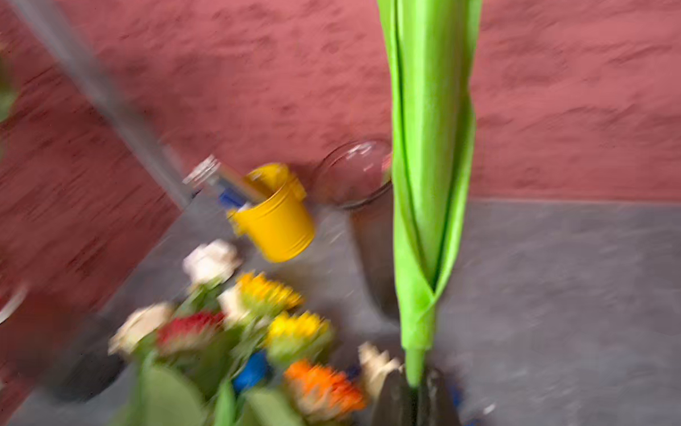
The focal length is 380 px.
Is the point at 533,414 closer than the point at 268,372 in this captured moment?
Yes

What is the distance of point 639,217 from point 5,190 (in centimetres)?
93.2

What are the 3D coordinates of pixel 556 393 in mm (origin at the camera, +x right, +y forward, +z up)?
(226, 382, -175)

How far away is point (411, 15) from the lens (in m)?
0.07

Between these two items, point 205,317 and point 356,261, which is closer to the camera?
point 205,317

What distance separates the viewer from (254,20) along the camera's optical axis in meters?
0.55

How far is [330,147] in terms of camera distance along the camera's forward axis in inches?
26.41

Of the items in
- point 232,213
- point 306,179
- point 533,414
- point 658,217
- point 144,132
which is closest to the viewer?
point 533,414

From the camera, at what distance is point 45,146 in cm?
72.1

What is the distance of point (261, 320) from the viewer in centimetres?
54.2

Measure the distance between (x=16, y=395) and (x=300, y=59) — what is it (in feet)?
2.17

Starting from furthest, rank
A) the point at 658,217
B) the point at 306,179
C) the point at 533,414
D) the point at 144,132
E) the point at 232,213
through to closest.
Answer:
the point at 144,132 > the point at 306,179 > the point at 232,213 > the point at 658,217 > the point at 533,414

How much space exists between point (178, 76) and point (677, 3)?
71.6cm

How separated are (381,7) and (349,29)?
0.45m

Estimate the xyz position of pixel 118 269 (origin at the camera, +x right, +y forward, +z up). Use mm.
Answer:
(-413, 840, -94)

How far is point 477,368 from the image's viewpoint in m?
0.43

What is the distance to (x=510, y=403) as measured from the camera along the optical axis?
0.40 meters

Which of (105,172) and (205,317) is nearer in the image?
(205,317)

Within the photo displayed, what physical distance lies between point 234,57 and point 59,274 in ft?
1.52

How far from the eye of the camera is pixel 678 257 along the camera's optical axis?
407 millimetres

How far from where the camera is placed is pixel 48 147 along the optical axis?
0.72m

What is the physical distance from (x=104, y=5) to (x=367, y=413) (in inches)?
26.47

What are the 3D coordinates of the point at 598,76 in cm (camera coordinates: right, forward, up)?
(30.7, 39.8, 15.1)
